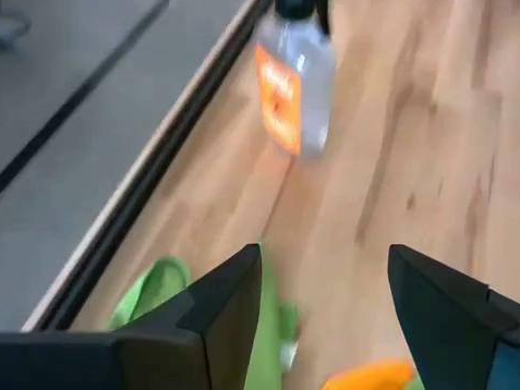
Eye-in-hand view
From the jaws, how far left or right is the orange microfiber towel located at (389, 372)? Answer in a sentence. The arm's lateral step to align the jaws with the orange microfiber towel is 7.3 centimetres to the right.
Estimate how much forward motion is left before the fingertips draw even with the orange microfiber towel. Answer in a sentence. The approach depth from the fingertips to the orange microfiber towel is about 14.0 centimetres.
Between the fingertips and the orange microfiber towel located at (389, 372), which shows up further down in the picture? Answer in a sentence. In the picture, the orange microfiber towel located at (389, 372) appears further down.
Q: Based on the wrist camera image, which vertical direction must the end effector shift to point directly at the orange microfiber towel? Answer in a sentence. Seen from the hand camera, aiming at the orange microfiber towel calls for a shift down.
